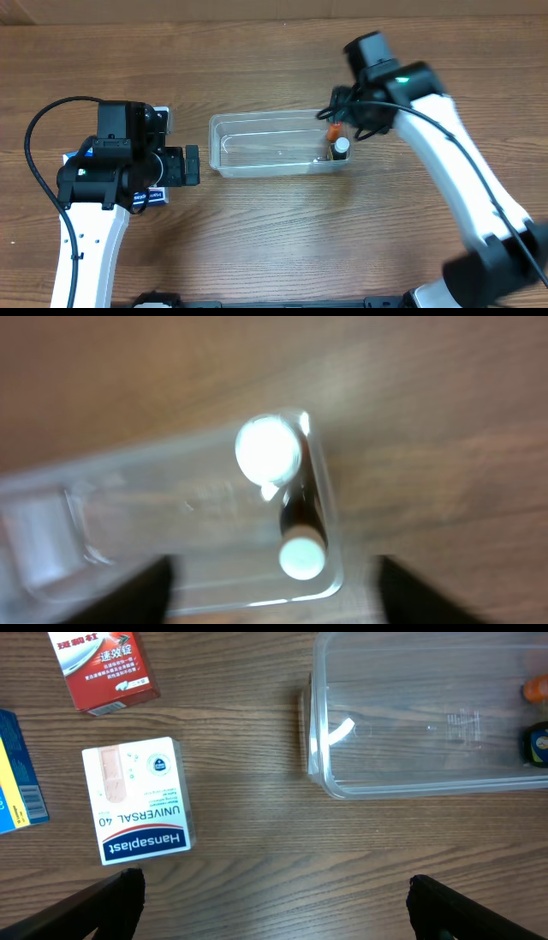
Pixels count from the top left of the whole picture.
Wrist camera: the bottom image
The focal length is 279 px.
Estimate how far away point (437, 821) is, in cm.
32.2
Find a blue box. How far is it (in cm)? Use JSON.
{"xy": [13, 772], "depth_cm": 24.9}
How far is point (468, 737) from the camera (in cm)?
32.4
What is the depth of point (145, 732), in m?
0.285
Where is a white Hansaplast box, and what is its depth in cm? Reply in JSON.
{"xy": [137, 811], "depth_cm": 25.3}
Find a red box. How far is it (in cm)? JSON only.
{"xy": [103, 670], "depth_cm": 25.4}
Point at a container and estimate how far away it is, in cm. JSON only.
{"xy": [411, 726], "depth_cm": 31.6}
